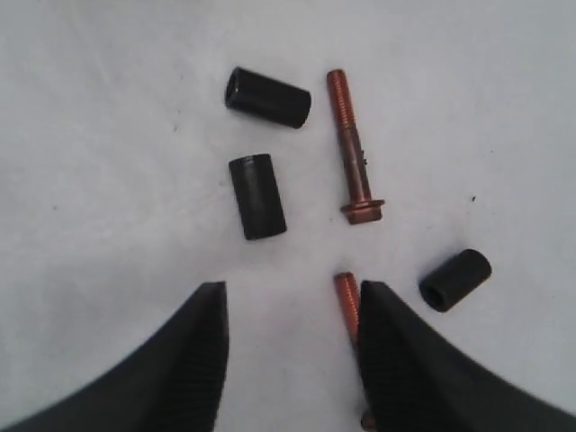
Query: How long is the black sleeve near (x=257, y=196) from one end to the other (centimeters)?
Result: approximately 3.2 centimeters
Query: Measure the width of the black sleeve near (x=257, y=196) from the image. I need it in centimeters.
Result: approximately 1.7 centimeters
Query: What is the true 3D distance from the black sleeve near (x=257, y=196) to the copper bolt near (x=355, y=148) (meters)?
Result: approximately 0.052 meters
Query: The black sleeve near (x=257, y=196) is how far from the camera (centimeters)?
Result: approximately 17.0 centimeters
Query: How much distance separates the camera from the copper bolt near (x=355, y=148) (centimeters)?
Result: approximately 19.4 centimeters
